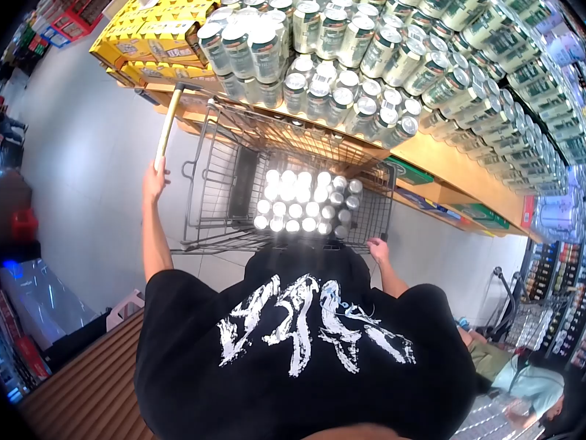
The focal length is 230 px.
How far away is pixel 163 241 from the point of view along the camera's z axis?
43.2cm

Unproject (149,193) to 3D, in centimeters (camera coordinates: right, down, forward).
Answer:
(-35.6, -6.5, 47.2)

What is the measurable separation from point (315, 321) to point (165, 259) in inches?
12.72

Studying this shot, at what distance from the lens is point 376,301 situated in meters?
0.46

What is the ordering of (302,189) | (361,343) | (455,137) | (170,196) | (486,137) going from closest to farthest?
(361,343) → (486,137) → (455,137) → (302,189) → (170,196)

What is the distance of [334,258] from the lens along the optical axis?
592 mm

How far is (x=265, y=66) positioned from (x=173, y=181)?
1449mm

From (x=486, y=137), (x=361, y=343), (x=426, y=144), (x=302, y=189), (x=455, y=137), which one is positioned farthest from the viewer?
(x=302, y=189)

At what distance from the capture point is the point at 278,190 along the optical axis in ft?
2.91

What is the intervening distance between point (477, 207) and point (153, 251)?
1.27m

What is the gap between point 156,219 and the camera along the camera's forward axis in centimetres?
45.6

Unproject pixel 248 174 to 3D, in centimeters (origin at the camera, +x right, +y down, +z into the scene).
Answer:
(-17.2, -17.2, 83.3)

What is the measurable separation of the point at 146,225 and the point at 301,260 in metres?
0.40

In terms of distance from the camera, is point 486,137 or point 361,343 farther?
point 486,137

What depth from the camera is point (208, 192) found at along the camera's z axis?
4.264ft

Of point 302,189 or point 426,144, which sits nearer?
point 426,144

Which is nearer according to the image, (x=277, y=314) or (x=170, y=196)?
(x=277, y=314)

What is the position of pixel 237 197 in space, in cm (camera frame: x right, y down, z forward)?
(-20.4, -8.2, 80.9)

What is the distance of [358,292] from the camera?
49.1cm

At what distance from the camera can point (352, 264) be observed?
0.60m

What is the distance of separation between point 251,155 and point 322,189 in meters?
0.31

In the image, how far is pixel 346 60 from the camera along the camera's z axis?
0.48m

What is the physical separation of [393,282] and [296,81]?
590 mm
